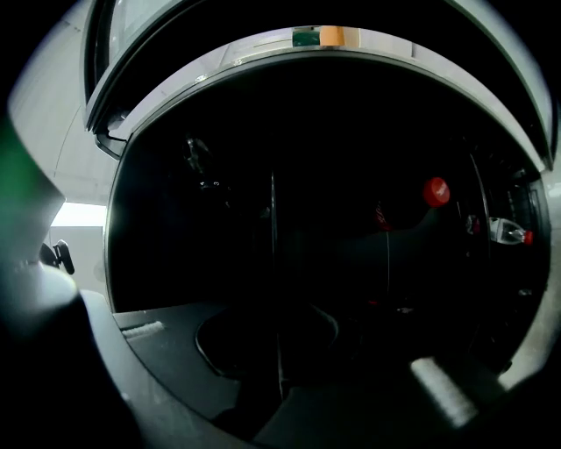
depth of pixel (401, 250)
(in meters) A rough figure will do. Digits only.
Answer:
0.22
How distant is pixel (378, 253) from pixel (401, 250) in meters? A rough figure will do. Digits only.
Answer:
0.06
In this picture, how far from the camera is pixel (378, 253) in meters? A rough figure will do. Digits only.
Answer:
0.22
